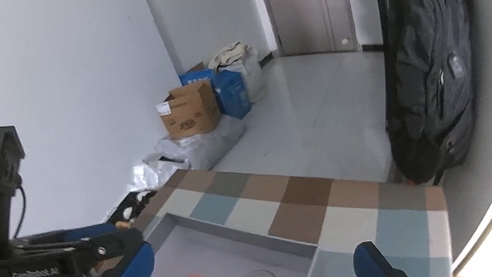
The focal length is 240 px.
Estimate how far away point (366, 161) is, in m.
0.916
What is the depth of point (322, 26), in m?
1.990
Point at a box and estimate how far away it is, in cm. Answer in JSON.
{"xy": [189, 111], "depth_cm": 112.8}
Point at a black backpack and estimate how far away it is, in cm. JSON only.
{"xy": [430, 90], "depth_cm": 29.1}
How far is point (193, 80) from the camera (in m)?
1.288
